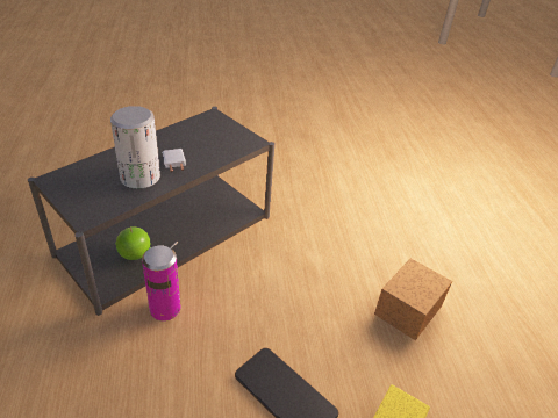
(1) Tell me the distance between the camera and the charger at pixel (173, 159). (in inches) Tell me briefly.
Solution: 33.8 in, roughly.
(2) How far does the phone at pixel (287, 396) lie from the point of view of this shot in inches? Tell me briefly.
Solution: 29.5 in or so.
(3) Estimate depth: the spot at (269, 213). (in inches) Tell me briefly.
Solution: Around 41.3 in.
